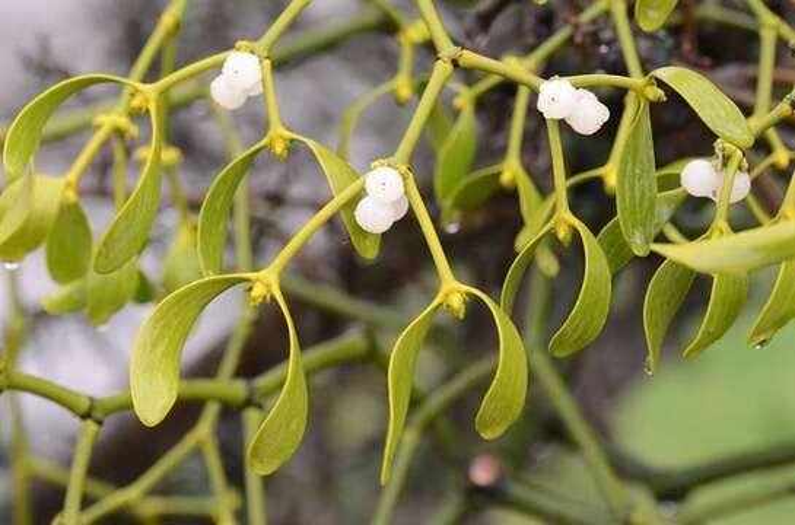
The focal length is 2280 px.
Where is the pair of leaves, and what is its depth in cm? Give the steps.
Pixel: (495, 397)
Edges: (390, 403), (525, 353)
Span in pixels = √((525 - 390)² + (403 - 353)²) = 144 px
Physical span ≈ 3.0 cm
Depth = focal length × physical span / span in pixels = 2280 × 3.0 / 144 = 47.5 cm
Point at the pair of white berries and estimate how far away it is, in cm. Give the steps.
Pixel: (572, 107)
Edges: (538, 91), (606, 121)
Span in pixels = √((606 - 538)² + (121 - 91)²) = 74 px
Physical span ≈ 1.6 cm
Depth = focal length × physical span / span in pixels = 2280 × 1.6 / 74 = 49.3 cm
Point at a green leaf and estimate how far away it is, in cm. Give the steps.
Pixel: (282, 411)
Edges: (270, 473), (280, 292)
Span in pixels = √((280 - 270)² + (473 - 292)²) = 181 px
Physical span ≈ 3.7 cm
Depth = focal length × physical span / span in pixels = 2280 × 3.7 / 181 = 46.6 cm
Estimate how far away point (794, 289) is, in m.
0.46
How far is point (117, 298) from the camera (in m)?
0.56
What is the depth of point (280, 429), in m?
0.47
